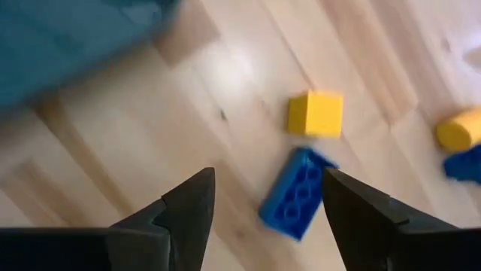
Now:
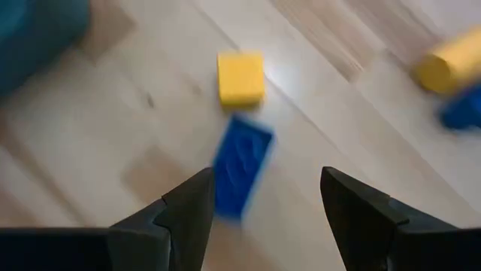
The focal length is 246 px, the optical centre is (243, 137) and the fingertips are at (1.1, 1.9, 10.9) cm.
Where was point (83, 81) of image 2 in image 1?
[155, 82]
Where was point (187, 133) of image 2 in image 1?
[253, 153]
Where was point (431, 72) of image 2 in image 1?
[451, 134]
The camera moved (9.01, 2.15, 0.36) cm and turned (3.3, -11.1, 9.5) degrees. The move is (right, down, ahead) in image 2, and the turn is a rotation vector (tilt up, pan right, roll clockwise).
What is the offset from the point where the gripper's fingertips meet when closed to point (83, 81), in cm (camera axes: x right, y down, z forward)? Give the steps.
In image 1: (155, 82)
Lens distortion: small
With the camera's turn undone = (155, 82) rotated by (-3.3, 11.1, -9.5) degrees = (200, 110)
Parallax in x = 200 − 83 = 117 px
Pixels from centre = 200 − 243 = -43 px
Depth = (focal length × move right − pixels from centre × move ahead) ÷ parallax = (246 × 9.01 − (-43) × 0.36) ÷ 117 = (2216.46 − (-15.48)) ÷ 117 = 2231.94 ÷ 117 = 19.1 cm
Right of the camera ≈ -12.6 cm
Down from the camera ≈ -4.4 cm
Offset = (right, down, depth) − fingertips = (-12.6, -4.4, 19.1) − (1.1, 1.9, 10.9) = (-13.7, -6.3, 8.2) cm
Between the fingers? no
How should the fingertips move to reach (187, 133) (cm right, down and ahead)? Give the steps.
In image 1: (253, 153)
Lens distortion: small
With the camera's turn undone = (253, 153) rotated by (-3.3, 11.1, -9.5) degrees = (306, 162)
Parallax in x = 306 − 187 = 119 px
Pixels from centre = 306 − 243 = 63 px
Depth = (focal length × move right − pixels from centre × move ahead) ÷ parallax = (246 × 9.01 − 63 × 0.36) ÷ 119 = (2216.46 − 22.68) ÷ 119 = 2193.78 ÷ 119 = 18.4 cm
Right of the camera = (x − centre x) × depth ÷ focal length = (187 − 243) × 18.4 ÷ 246 = -4.2 cm
Down from the camera = (y − centre y) × depth ÷ focal length = (133 − 137) × 18.4 ÷ 246 = -0.3 cm
Offset = (right, down, depth) − fingertips = (-4.2, -0.3, 18.4) − (1.1, 1.9, 10.9) = (-5.3, -2.2, 7.5) cm
Between the fingers? no
